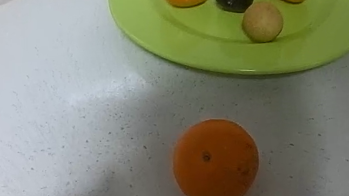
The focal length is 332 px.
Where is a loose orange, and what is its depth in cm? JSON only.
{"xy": [215, 162], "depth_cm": 14.1}
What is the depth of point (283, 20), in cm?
22.8
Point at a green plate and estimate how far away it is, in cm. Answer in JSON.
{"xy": [347, 7], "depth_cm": 21.8}
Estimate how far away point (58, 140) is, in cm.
19.8
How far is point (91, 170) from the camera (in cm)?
18.3
